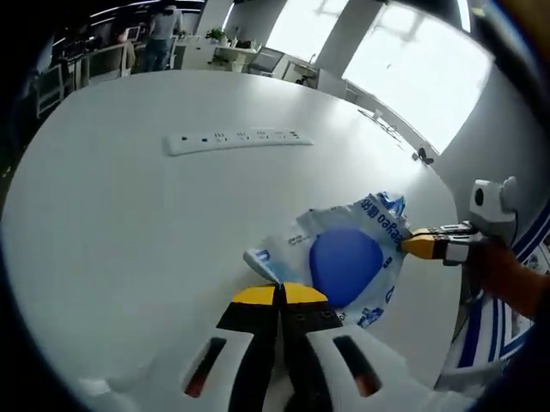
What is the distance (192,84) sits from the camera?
41.9 centimetres

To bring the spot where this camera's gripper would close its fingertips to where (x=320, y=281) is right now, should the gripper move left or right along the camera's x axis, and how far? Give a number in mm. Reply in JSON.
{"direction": "right", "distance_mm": 36}

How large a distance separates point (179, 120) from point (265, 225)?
26.0 centimetres

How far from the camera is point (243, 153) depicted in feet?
0.902

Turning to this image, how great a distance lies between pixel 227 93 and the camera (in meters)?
0.435

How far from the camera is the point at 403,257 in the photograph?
18.9cm

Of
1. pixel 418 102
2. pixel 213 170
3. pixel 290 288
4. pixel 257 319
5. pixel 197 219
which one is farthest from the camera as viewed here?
pixel 418 102

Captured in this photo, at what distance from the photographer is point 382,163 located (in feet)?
1.703

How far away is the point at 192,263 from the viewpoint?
14.6 cm

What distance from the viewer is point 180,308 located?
4.58 inches

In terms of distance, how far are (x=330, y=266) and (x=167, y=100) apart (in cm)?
46.0

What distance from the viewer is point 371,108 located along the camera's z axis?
2014 mm

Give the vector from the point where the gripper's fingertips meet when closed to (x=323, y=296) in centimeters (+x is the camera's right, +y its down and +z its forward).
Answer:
(2.7, 0.1, -3.5)

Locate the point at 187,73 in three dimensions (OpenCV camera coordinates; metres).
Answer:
(-0.357, -0.506, 0.494)

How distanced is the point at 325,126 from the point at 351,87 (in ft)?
7.774

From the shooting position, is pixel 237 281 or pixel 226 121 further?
pixel 226 121

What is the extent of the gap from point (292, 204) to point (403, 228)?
0.499 ft

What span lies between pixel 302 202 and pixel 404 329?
9.85 inches

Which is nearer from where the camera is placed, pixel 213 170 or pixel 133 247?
pixel 133 247

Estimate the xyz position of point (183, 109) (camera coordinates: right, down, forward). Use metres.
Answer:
(-0.205, -0.201, 0.305)

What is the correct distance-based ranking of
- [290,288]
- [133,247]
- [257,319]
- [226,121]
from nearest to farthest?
[257,319] → [290,288] → [133,247] → [226,121]

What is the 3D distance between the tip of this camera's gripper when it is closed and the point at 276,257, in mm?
12

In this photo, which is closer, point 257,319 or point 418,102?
point 257,319

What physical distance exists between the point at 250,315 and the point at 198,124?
1.050ft

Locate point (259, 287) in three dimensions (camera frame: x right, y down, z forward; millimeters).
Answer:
(-12, 51, 102)

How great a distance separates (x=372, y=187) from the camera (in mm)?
369

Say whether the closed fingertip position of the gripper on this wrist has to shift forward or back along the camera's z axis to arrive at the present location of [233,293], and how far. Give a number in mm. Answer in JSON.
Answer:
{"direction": "forward", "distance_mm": 20}
